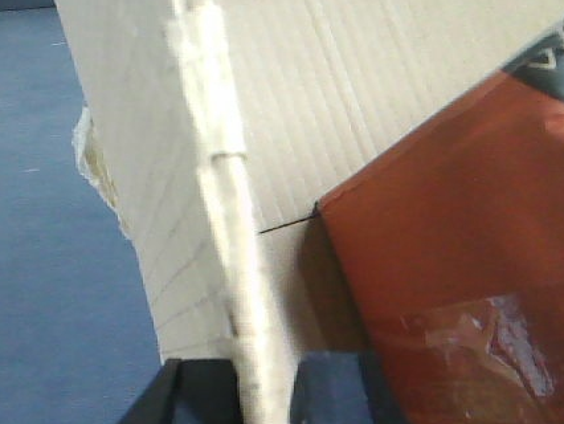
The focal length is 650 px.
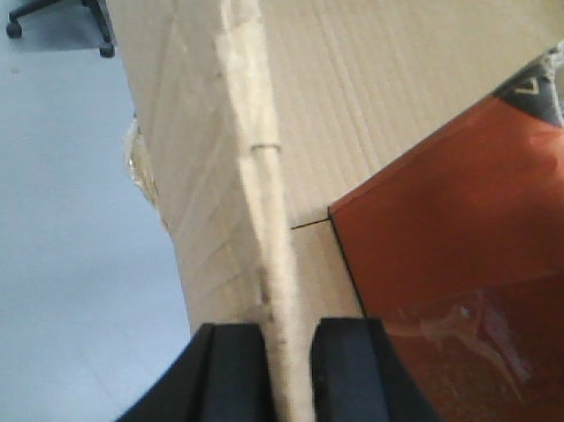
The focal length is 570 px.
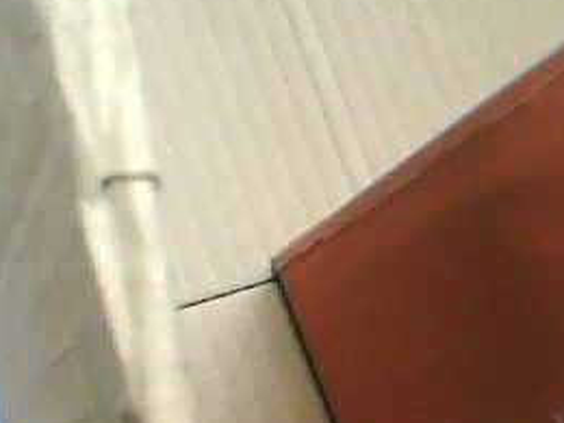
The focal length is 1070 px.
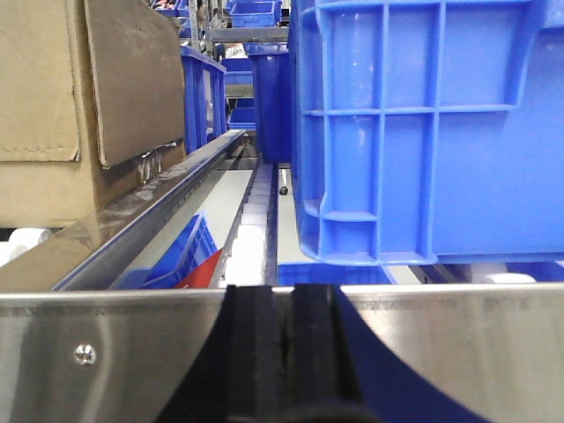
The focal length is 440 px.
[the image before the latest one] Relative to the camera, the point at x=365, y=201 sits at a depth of 25.3 cm.
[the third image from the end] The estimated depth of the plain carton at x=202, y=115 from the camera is 12.0 cm.
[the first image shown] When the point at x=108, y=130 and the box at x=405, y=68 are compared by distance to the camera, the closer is the point at x=108, y=130.
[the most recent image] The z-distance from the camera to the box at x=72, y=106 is 31.8 cm.
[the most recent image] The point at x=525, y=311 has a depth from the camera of 18.4 cm.
